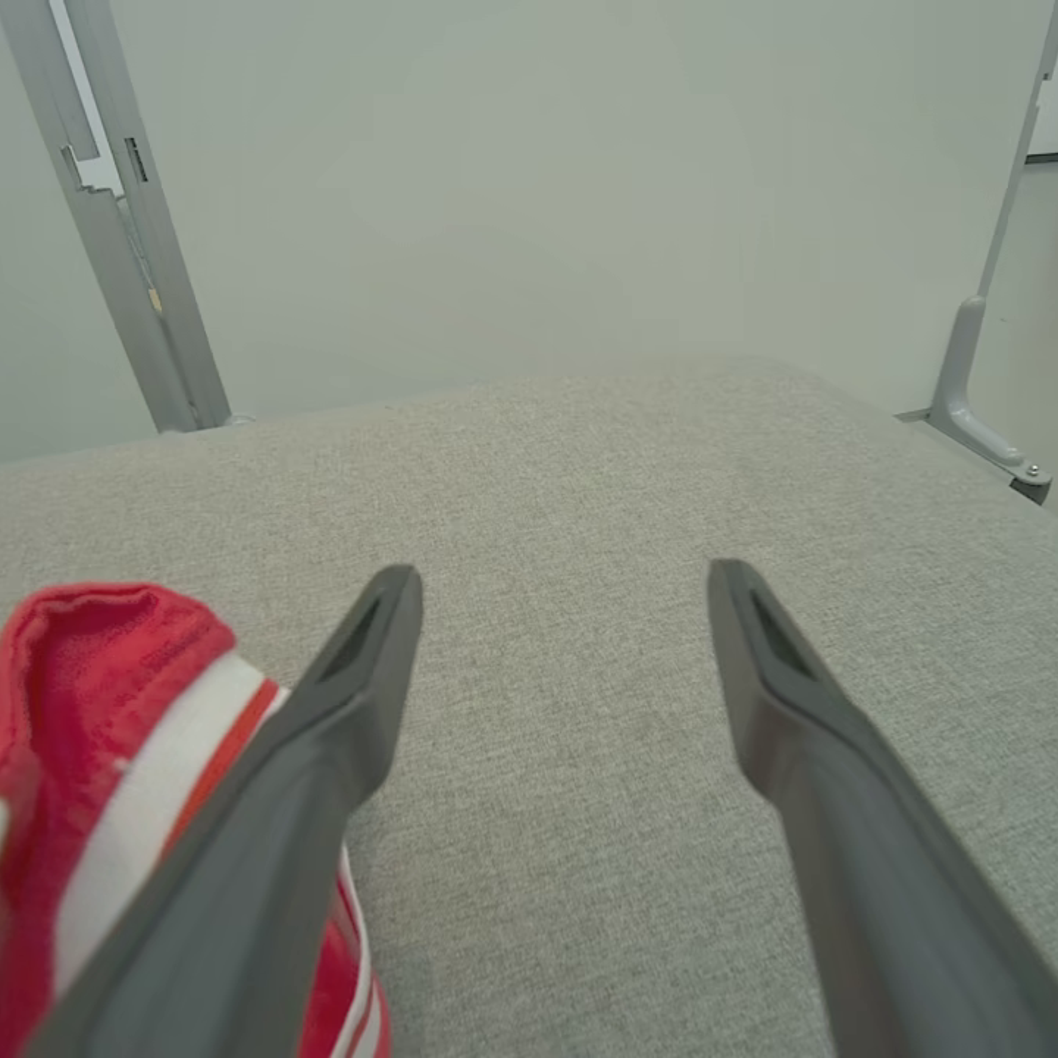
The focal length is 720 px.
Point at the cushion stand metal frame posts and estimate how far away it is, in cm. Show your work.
Position in the image: (112, 221)
Edges: (76, 223), (165, 194)
Size in pixels = √((165 − 76)² + (223 − 194)²) = 94 px
Real size ≈ 8.1 cm
Distance = focal length × real size ÷ size in pixels = 720 × 8.1 ÷ 94 = 62.0 cm
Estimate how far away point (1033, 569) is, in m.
0.307
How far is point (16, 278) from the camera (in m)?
0.628
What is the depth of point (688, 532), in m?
0.326
